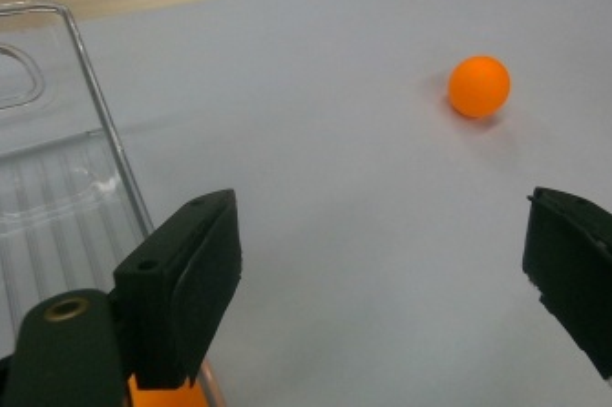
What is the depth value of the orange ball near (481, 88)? 25.1 cm
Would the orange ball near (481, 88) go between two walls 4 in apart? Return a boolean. True
